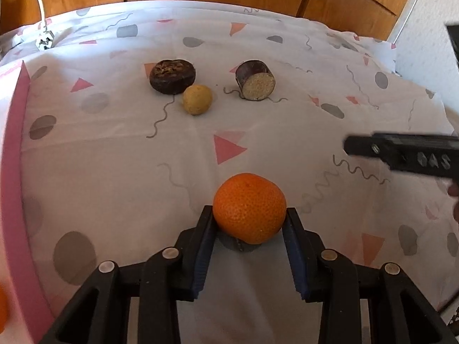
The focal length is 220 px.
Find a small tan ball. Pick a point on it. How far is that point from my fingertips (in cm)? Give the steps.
Where the fingertips would meet: pixel (248, 212), depth ~ 13.1 cm
Small tan ball: pixel (196, 97), depth ~ 16.9 cm
Ahead = object depth - fingertip depth = 16.9 - 13.1 = 3.8 cm
Right of the fingertips ~ -4.2 cm
Down from the fingertips ~ -8.3 cm
Straight-line distance = sqrt(ahead**2 + right**2 + down**2) = sqrt(3.8**2 + (-4.2)**2 + (-8.3)**2) = 10.0 cm
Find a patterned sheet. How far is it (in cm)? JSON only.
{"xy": [120, 170], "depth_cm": 12.5}
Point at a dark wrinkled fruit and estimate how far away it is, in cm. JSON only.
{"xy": [171, 76], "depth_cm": 17.7}
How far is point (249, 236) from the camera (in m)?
0.102
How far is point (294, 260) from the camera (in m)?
0.086
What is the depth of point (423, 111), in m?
0.308
